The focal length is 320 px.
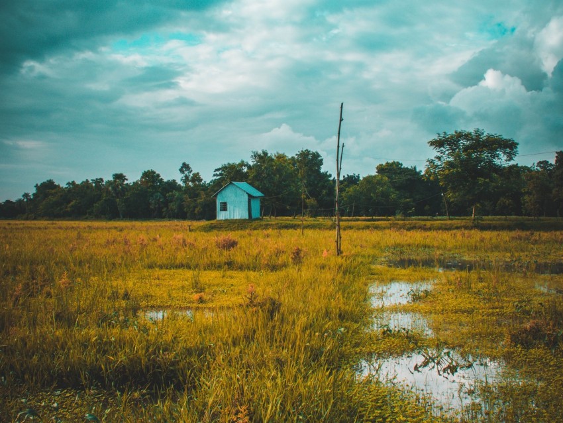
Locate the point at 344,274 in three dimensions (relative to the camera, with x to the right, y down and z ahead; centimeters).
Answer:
(175, 175, 877)

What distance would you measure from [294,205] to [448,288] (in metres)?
37.2

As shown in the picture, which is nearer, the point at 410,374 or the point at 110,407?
the point at 110,407

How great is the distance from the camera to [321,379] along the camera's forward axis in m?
3.14

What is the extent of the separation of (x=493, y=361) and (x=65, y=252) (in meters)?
13.1

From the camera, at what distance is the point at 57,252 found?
1185 cm

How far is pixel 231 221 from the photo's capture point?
107ft

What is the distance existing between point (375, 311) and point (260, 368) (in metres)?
3.27

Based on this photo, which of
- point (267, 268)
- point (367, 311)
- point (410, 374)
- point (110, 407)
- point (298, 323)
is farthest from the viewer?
point (267, 268)

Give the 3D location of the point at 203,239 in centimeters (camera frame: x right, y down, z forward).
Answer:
(-423, 148, 1714)

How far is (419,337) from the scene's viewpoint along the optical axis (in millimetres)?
4688

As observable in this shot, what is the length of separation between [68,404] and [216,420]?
5.20 ft

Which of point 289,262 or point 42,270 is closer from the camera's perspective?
point 42,270

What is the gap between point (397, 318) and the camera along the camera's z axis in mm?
5598

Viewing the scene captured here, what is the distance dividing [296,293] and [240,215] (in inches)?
1143

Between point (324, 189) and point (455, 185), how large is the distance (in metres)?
25.3

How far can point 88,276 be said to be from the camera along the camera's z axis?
333 inches

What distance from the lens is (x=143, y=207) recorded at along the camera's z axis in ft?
213

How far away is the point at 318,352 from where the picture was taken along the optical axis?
3.88 meters

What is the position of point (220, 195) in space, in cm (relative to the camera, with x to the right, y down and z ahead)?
(-706, -179, 3662)

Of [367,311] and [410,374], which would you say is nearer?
[410,374]

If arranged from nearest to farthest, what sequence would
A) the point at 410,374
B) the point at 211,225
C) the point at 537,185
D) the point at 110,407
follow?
the point at 110,407
the point at 410,374
the point at 211,225
the point at 537,185

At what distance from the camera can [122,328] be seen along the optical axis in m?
4.55
